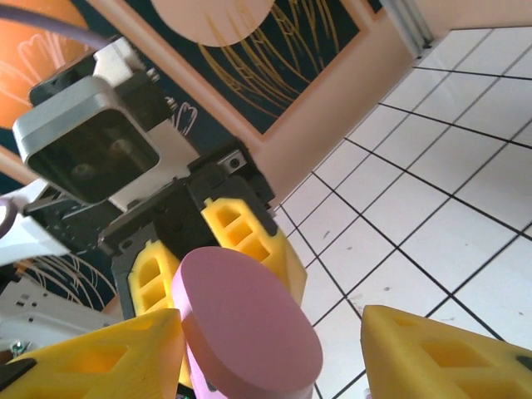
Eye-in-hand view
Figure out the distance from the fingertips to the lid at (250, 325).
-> 0.6 centimetres
